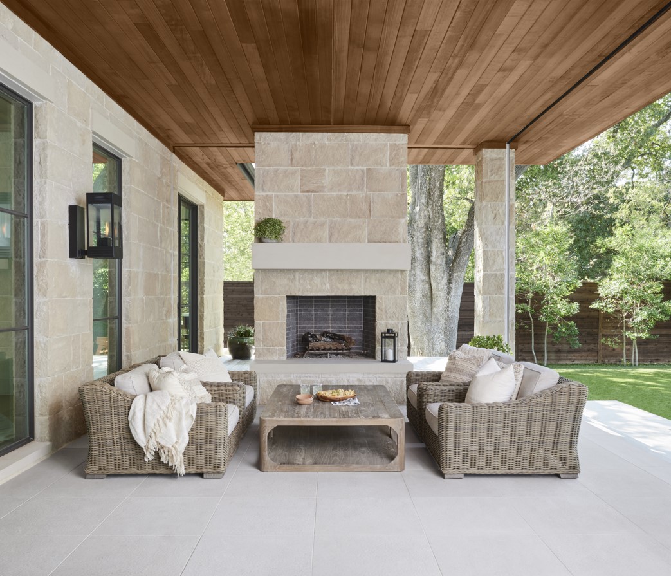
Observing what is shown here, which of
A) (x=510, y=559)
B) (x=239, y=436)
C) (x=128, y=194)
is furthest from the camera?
(x=128, y=194)

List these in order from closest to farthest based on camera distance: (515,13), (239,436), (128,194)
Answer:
(515,13)
(239,436)
(128,194)

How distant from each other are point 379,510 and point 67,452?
98.4 inches

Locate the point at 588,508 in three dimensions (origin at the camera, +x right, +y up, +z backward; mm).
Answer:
(1467, -1277, -2936)

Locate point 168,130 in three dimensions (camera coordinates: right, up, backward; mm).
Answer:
(-1892, 1790, -5762)

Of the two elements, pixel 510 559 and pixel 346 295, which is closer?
pixel 510 559

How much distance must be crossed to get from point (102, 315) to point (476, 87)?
402cm

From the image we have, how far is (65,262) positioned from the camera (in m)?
3.90

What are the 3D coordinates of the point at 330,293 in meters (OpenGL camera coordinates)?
(-0.05, -0.06, -5.77)

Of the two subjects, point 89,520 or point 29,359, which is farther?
point 29,359

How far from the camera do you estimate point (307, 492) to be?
3.18 meters

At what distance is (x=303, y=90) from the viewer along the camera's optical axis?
183 inches

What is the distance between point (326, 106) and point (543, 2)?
236 cm

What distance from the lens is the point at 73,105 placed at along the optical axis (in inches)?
159

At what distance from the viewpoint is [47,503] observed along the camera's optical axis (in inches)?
117

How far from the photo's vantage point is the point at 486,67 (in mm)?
4121

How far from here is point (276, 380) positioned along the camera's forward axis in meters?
5.61

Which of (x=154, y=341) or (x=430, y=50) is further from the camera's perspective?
(x=154, y=341)

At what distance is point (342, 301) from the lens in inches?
249

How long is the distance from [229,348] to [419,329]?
11.2ft

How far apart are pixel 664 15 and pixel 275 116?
3476mm

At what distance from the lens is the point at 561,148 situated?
6.36 meters

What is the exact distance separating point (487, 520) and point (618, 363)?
27.8ft
